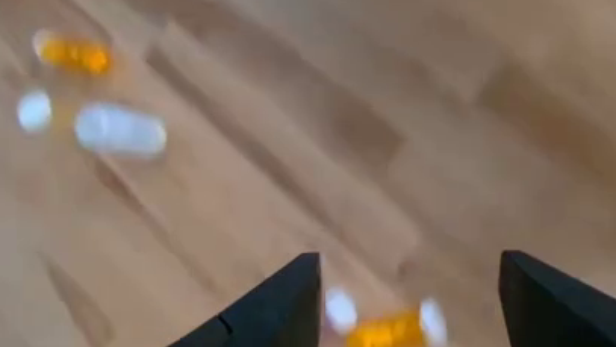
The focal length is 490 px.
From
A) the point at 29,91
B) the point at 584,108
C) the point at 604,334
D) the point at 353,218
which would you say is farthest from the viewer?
the point at 29,91

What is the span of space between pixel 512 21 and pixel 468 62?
0.038m

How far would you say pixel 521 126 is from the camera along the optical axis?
302 millimetres

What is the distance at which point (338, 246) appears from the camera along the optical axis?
347 mm

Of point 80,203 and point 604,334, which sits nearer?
point 604,334

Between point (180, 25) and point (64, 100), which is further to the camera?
point (64, 100)

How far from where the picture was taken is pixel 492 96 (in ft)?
1.023

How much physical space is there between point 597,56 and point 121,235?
384 millimetres

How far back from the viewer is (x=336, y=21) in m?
0.365

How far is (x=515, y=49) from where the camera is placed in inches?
12.15

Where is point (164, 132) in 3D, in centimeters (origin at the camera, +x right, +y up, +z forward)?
(-11.6, 3.3, 42.0)

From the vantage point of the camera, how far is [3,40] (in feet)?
1.703

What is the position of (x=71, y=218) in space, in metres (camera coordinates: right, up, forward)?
(-0.204, -0.040, 0.457)

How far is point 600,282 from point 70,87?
1.507 feet

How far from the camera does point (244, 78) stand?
0.395 m

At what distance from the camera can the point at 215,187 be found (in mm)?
396

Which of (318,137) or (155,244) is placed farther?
(155,244)

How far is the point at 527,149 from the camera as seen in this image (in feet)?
0.980

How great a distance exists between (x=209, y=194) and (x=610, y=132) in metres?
0.289

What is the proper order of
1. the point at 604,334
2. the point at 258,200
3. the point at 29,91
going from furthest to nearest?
the point at 29,91, the point at 258,200, the point at 604,334

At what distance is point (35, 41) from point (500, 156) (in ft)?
1.444

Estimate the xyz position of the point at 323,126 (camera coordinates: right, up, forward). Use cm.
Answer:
(1.2, 3.4, 36.2)

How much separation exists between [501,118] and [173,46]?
0.275 meters
